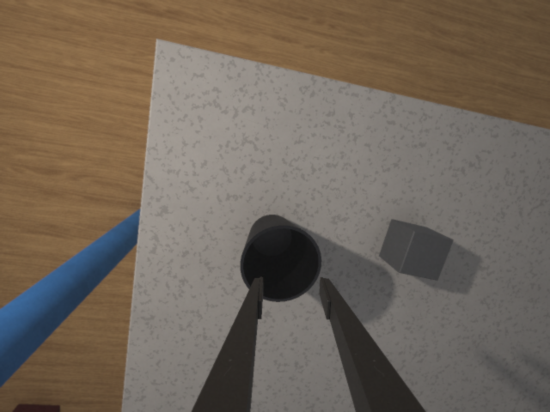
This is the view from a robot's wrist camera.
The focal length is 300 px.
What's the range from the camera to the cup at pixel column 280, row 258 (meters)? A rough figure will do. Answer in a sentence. The depth of the cup at pixel column 280, row 258 is 0.35 meters.
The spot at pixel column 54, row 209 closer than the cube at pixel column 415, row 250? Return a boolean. False
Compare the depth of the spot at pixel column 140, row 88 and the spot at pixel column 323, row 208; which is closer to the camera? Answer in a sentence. In the comparison between the spot at pixel column 140, row 88 and the spot at pixel column 323, row 208, the closer to the camera is the spot at pixel column 323, row 208.
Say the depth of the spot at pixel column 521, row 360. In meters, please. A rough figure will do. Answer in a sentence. The distance from the camera to the spot at pixel column 521, row 360 comes out to 0.45 meters.
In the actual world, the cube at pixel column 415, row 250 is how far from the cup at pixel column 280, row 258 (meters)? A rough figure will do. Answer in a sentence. The vector from the cube at pixel column 415, row 250 to the cup at pixel column 280, row 258 has a length of 0.15 meters.
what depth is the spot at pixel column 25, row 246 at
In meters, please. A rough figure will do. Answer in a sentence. The distance between the lens and the spot at pixel column 25, row 246 is 1.17 meters.
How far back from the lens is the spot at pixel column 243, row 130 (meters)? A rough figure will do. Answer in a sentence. The spot at pixel column 243, row 130 sits 0.33 meters from the camera.
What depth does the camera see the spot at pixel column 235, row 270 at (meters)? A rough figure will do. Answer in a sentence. From the viewpoint of this photo, the spot at pixel column 235, row 270 is 0.36 meters away.
